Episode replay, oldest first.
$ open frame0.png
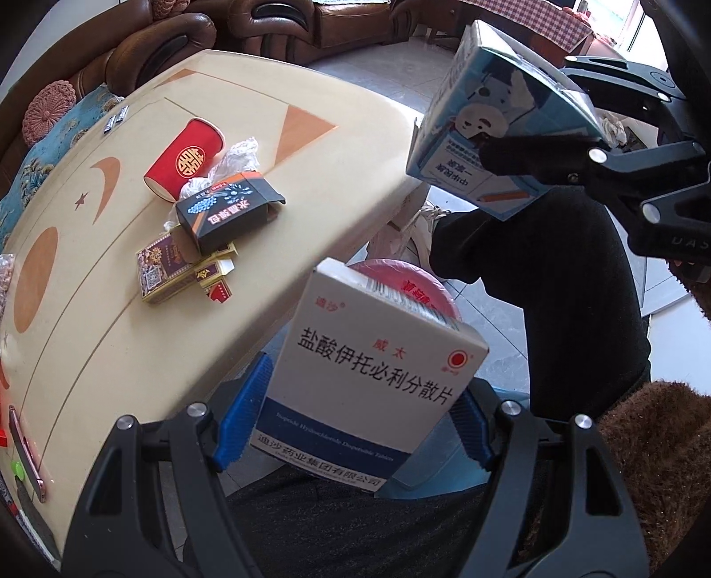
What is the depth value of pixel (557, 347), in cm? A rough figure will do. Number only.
29
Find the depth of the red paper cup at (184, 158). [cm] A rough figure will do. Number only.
22
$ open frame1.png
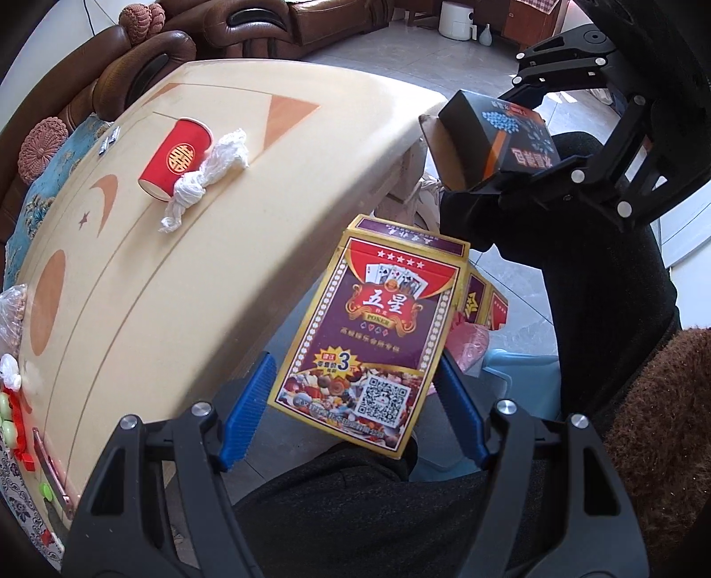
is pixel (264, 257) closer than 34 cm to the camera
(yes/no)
yes
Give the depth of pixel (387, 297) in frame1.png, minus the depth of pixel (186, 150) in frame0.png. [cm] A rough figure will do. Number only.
-11
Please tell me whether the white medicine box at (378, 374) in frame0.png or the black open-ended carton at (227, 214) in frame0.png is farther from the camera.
black open-ended carton
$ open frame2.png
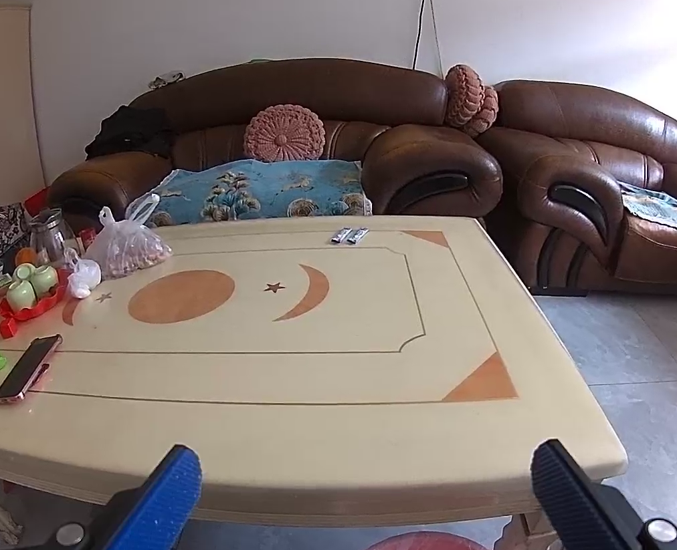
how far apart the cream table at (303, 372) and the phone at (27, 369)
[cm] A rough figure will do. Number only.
46
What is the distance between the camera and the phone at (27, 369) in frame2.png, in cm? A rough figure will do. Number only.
51
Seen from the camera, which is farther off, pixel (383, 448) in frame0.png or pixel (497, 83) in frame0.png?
pixel (383, 448) in frame0.png
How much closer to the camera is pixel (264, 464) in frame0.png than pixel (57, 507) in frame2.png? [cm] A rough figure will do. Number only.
20
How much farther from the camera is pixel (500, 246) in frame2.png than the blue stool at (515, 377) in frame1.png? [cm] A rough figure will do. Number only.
120
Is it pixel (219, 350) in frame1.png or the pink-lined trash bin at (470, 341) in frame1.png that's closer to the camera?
pixel (219, 350) in frame1.png
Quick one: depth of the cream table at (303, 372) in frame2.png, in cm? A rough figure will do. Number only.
52
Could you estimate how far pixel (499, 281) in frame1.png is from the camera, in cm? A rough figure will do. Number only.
67
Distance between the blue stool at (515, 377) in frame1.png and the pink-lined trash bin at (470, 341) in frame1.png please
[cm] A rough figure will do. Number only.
15
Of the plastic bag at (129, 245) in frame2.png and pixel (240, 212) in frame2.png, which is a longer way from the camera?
pixel (240, 212) in frame2.png
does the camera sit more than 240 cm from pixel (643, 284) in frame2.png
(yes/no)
no
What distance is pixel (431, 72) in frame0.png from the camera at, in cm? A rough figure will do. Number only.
125
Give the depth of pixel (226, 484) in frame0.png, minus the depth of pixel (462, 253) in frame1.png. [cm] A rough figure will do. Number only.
40
